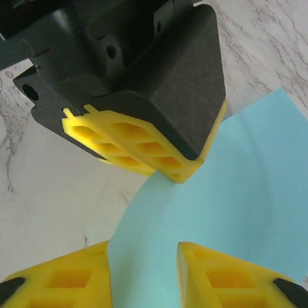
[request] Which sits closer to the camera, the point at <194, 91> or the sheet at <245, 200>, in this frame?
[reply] point at <194, 91>
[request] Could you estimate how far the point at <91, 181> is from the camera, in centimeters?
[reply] 13.3
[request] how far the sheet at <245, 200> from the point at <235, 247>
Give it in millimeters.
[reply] 30
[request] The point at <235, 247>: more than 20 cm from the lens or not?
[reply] no
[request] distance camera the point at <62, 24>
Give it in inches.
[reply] 1.9
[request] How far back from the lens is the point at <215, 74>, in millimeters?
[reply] 92
